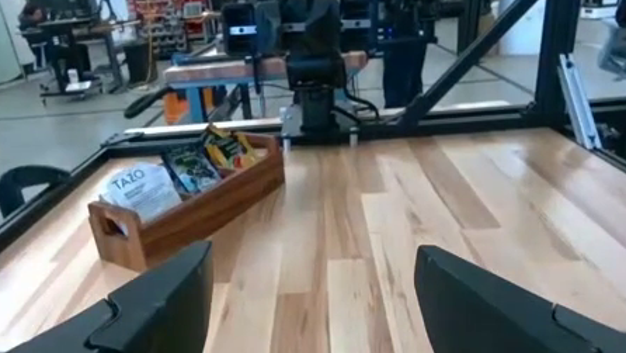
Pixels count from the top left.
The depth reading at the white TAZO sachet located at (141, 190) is 0.457 meters.
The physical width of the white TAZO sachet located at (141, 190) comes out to 0.063 meters.
